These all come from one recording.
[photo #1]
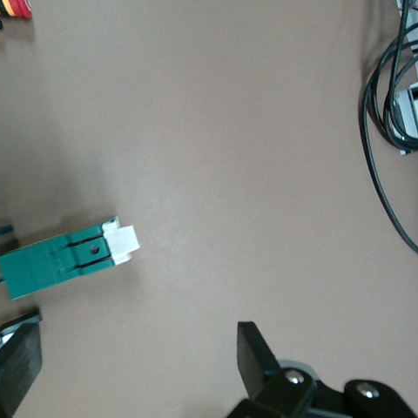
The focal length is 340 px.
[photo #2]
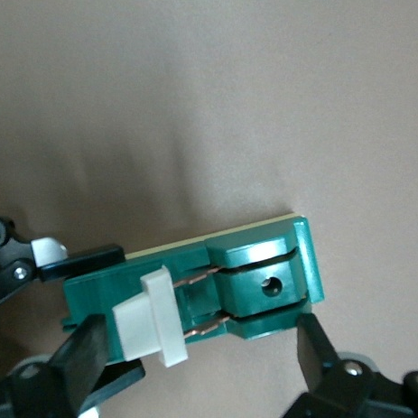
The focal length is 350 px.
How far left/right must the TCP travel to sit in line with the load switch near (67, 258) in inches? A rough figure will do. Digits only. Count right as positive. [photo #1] -3
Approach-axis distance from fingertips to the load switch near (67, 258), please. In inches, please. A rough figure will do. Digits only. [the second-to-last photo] 6
